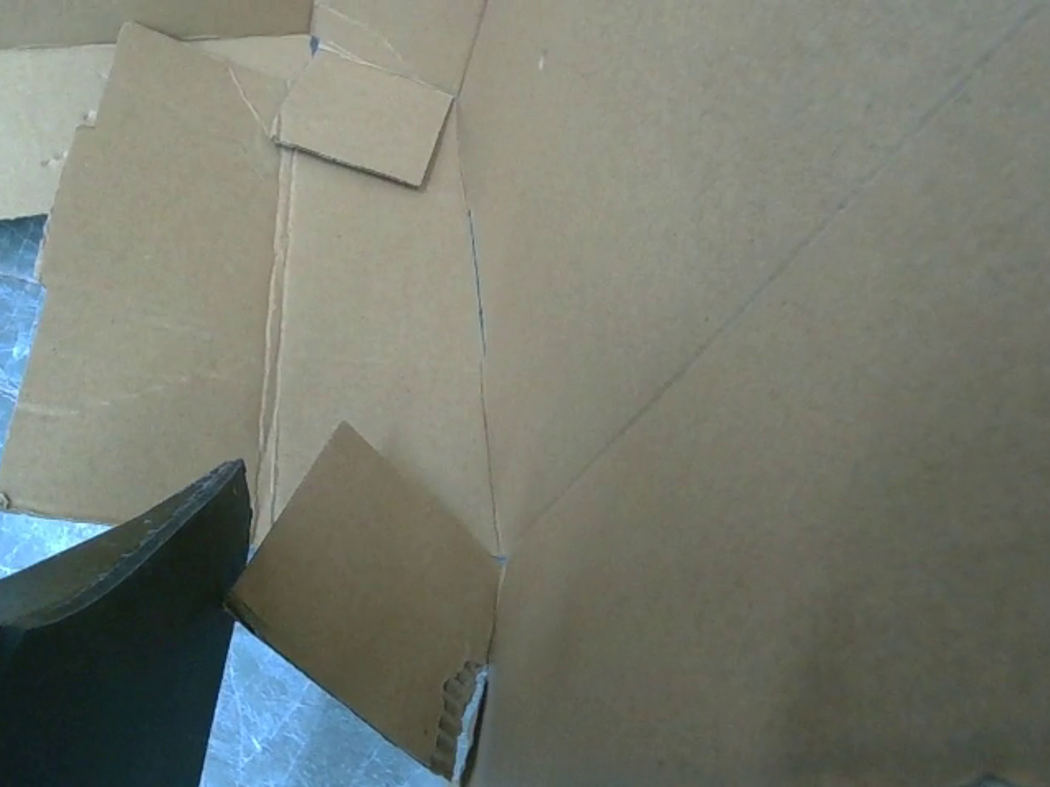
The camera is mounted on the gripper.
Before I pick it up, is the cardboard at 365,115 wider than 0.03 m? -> yes
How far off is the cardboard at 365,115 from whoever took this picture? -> about 25.4 cm
